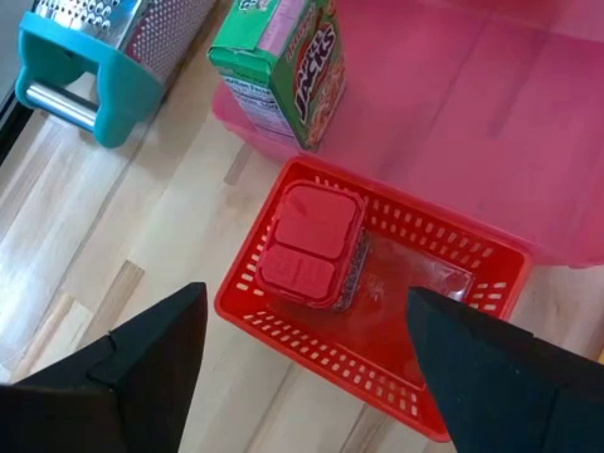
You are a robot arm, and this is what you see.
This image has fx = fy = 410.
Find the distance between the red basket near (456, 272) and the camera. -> About 28.2 cm
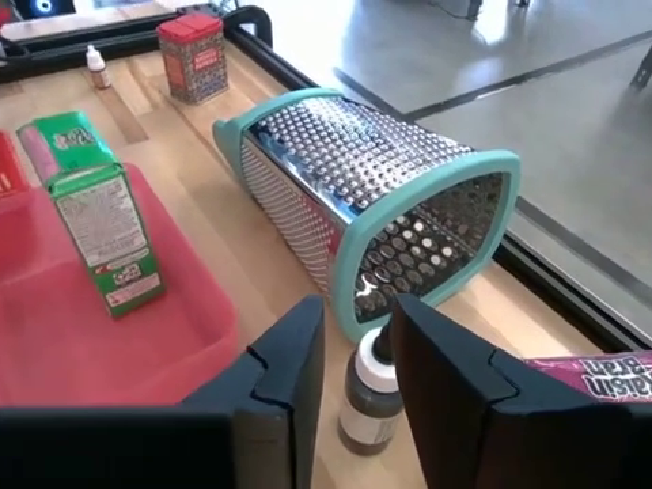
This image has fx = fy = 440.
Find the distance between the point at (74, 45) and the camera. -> About 57.7 cm
